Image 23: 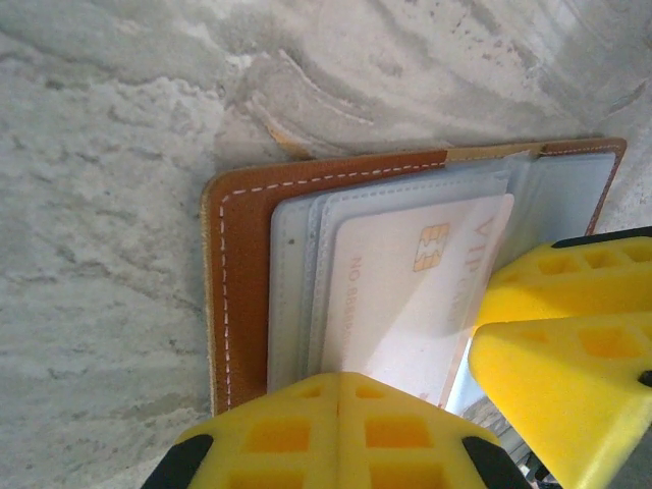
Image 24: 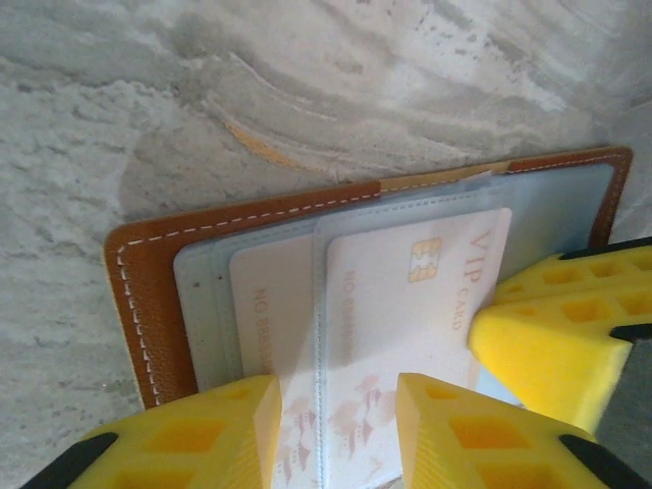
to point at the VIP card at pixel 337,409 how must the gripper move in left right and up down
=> To aim the arm at the VIP card at pixel 337,409, jog it 0.0 in right and 0.6 in down.
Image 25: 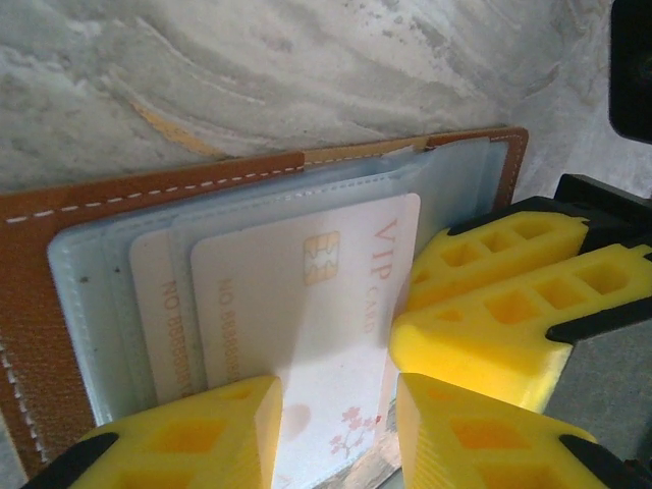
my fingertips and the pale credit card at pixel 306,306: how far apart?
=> The distance from the fingertips to the pale credit card at pixel 306,306 is 0.9 in.
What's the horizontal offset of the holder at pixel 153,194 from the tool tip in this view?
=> The TCP must translate sideways to align with the holder at pixel 153,194, by 1.2 in left.
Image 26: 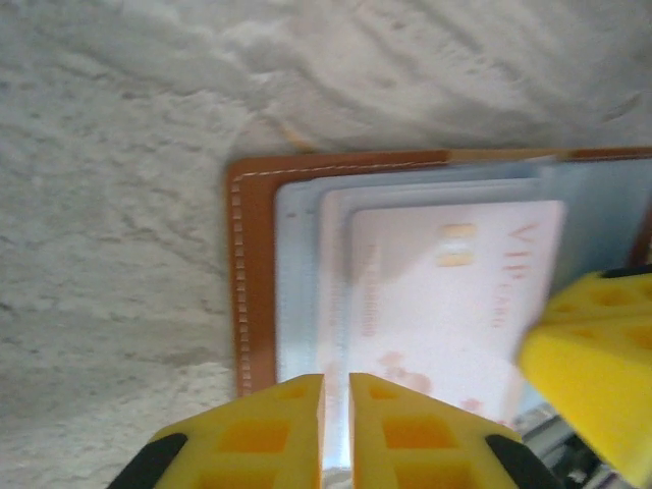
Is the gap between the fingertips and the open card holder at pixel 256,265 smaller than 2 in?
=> yes
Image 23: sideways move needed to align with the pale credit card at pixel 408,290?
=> With respect to the gripper tips, the lateral displacement of the pale credit card at pixel 408,290 is 0.7 in right.
